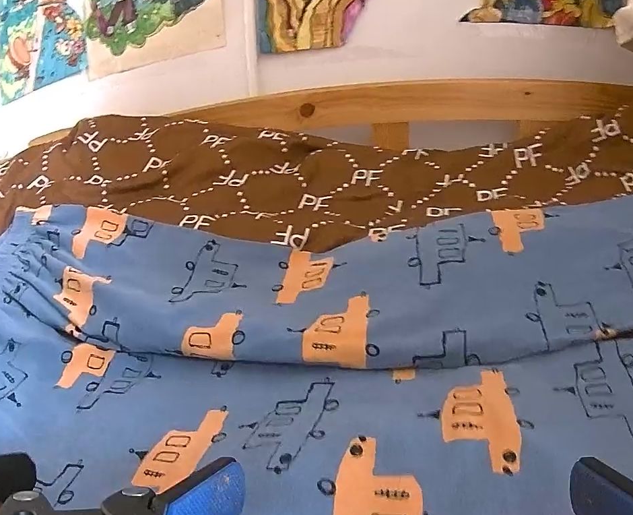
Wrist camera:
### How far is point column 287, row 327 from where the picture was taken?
34.6 centimeters

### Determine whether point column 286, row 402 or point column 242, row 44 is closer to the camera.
point column 286, row 402

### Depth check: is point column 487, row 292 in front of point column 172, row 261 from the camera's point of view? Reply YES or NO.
YES

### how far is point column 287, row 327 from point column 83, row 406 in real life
16.0 centimeters

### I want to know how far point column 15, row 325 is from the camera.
35.7 centimeters

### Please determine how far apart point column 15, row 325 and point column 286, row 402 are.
24.0 centimeters

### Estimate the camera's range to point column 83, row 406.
32.0 centimeters

